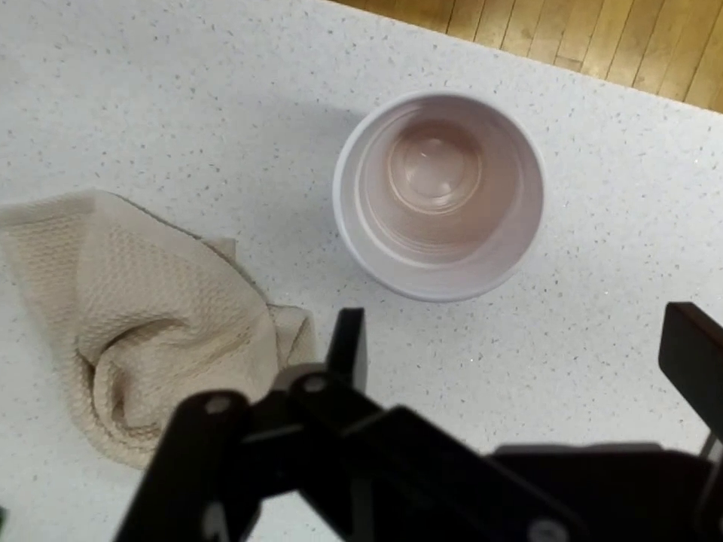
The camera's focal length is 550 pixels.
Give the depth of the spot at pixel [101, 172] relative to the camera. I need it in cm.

38.6 centimetres

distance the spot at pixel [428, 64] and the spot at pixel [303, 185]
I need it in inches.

4.4 inches

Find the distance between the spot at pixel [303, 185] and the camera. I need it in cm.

37.4 centimetres

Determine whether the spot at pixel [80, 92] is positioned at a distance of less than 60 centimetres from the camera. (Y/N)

Y

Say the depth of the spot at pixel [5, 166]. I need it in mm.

392 millimetres

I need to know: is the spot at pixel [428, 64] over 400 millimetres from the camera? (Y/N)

N

